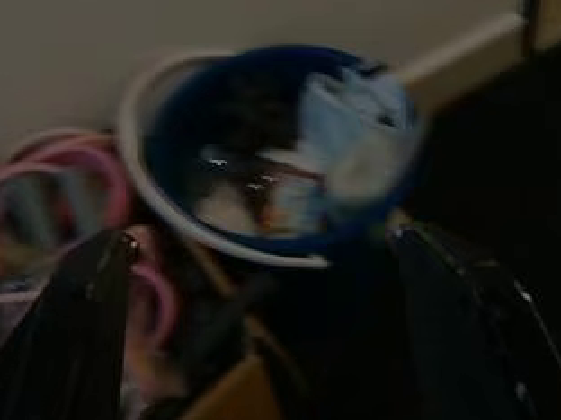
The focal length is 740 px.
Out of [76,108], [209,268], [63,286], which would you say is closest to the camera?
[63,286]

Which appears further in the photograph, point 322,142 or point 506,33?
point 506,33

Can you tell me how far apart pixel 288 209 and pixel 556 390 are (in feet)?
2.414

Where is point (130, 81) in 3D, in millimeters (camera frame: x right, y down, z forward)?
(-178, -152, 855)

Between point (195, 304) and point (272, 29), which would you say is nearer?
point (195, 304)

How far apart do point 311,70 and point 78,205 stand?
33.6 cm

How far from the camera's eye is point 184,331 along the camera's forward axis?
0.682 meters

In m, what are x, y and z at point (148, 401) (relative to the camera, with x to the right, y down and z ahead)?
(-0.111, 0.160, 0.623)

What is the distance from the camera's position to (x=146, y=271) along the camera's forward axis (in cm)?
69.4

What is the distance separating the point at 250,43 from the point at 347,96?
16.0cm

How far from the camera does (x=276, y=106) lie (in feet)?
2.777

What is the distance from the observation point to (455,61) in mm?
1109

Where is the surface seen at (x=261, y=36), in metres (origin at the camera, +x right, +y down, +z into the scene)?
(-0.024, -0.218, 0.915)

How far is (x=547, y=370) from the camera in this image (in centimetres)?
8.0

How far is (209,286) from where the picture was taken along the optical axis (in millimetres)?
704

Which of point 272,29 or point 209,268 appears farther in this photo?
point 272,29

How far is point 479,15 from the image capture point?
3.590 feet

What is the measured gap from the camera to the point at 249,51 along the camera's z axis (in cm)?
86.5

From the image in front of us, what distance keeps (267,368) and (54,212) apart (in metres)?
0.247

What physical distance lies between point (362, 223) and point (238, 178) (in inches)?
6.79

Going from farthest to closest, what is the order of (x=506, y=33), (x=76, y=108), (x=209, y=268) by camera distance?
(x=506, y=33)
(x=76, y=108)
(x=209, y=268)

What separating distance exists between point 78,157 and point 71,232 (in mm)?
85

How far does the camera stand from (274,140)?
84.4cm
